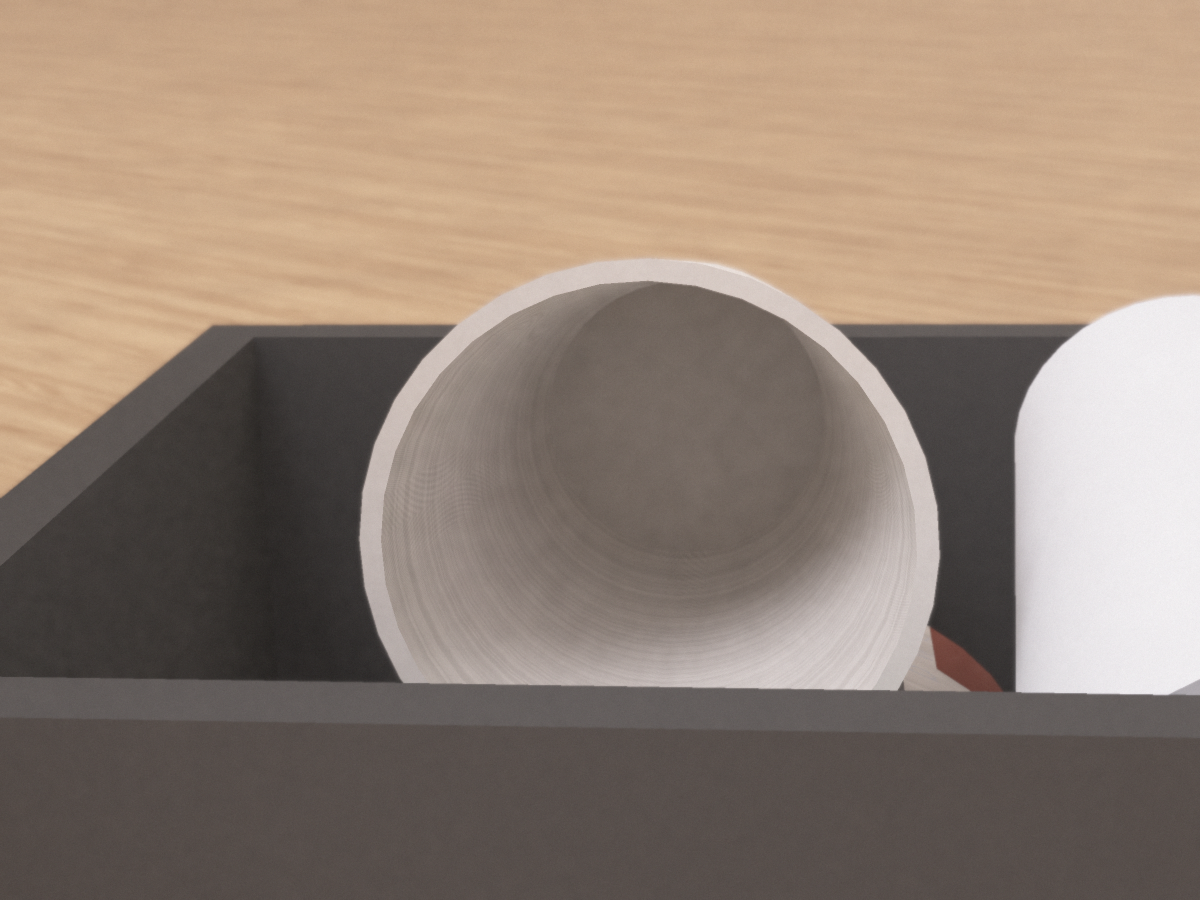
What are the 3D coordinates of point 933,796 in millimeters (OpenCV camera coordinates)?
(36, 38, 223)

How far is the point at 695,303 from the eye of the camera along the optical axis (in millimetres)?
364

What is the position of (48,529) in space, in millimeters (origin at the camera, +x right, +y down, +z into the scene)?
(-80, 12, 299)

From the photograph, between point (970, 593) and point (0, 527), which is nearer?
point (0, 527)

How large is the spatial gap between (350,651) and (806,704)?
0.704 ft

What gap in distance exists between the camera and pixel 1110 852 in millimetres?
223

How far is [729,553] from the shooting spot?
368 millimetres

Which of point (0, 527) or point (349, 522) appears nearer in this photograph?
point (0, 527)

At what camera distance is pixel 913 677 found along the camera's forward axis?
335 millimetres

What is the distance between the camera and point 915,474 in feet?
0.90

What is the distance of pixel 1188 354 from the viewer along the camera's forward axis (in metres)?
0.32

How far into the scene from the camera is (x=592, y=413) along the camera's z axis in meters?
0.37

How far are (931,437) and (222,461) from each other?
5.44 inches

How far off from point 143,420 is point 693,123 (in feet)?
4.42

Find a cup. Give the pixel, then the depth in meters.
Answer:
(649,494), 0.372 meters

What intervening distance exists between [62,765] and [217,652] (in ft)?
0.51

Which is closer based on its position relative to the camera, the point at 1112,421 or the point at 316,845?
the point at 316,845

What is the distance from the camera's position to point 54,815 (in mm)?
234
